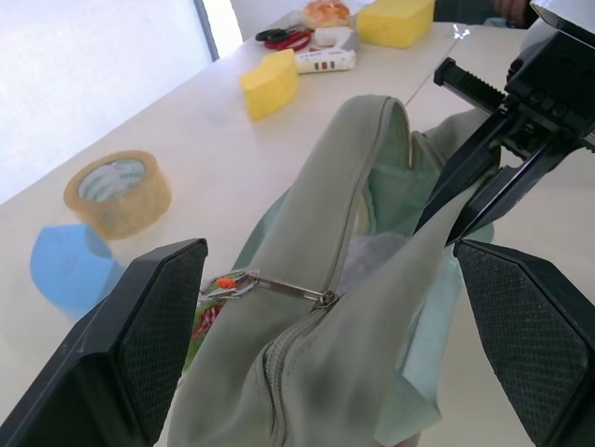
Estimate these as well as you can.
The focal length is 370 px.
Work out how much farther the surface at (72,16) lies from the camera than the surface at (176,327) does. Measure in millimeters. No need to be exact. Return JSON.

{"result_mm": 592}

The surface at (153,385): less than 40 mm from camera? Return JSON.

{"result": false}

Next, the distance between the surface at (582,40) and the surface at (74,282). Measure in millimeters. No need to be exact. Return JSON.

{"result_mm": 376}

